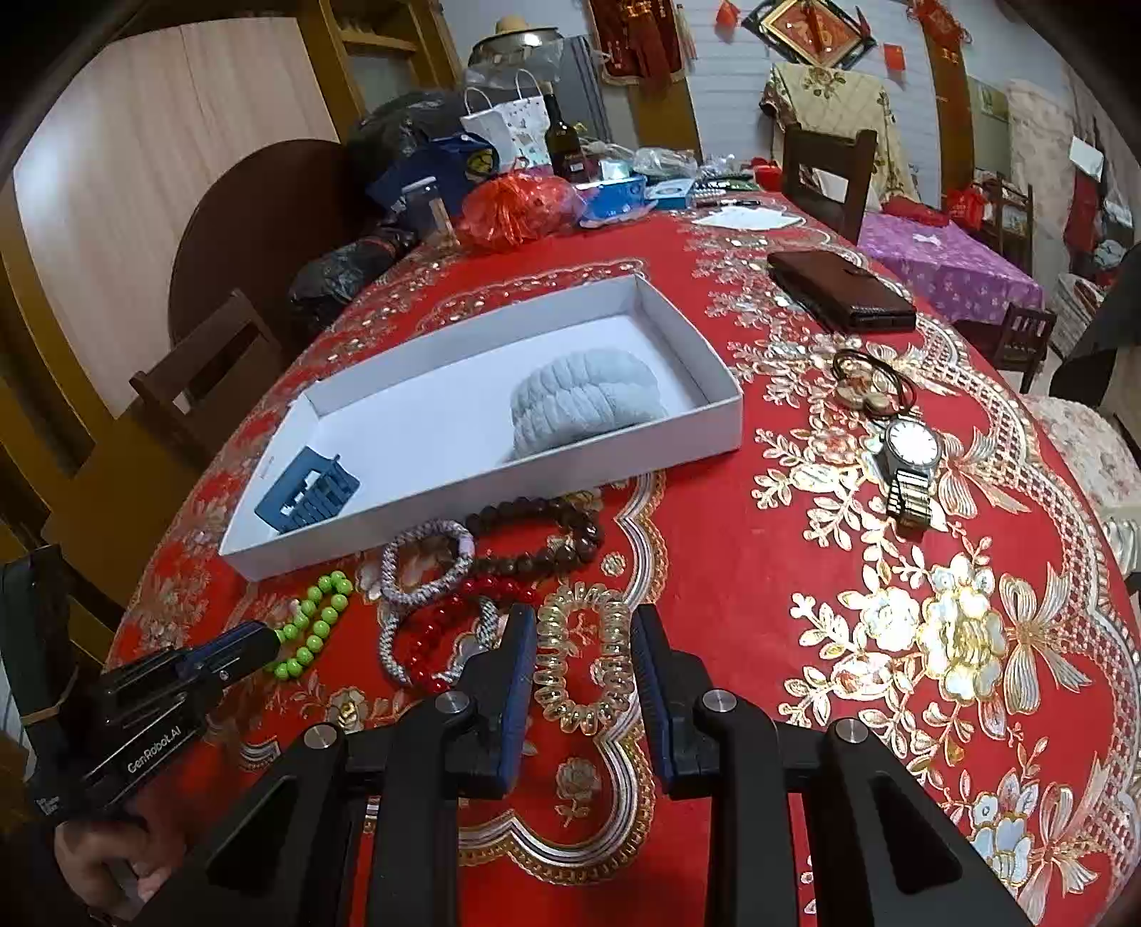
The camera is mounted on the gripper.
Tell me the x, y and z of the brown wallet as seen from the camera, in centimeters, with x right, y up, z backward. [22.1, 17.0, -27.9]
How is the grey scrunchie positioned relative to the camera? Give its x, y, z in centimeters, where the axes are x right, y up, z backward. [0.5, 5.4, -20.6]
Give three numbers, x, y, z, in centimeters: the position of the wristwatch relative to the camera, with axes x right, y up, z backward. [17.5, 3.0, -17.6]
camera frame is x right, y up, z backward. where is the bottle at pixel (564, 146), in centimeters? [-2.2, 80.0, -73.5]
